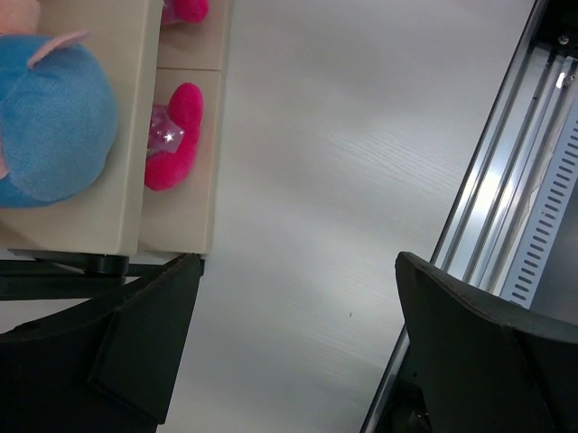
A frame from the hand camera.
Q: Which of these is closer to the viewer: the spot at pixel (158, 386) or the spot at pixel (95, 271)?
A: The spot at pixel (158, 386).
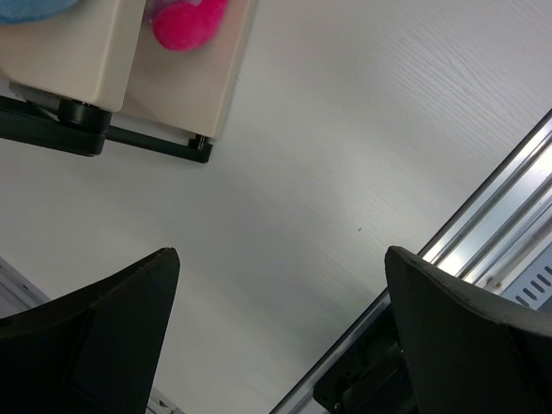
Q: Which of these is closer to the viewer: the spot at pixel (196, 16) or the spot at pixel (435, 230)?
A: The spot at pixel (196, 16).
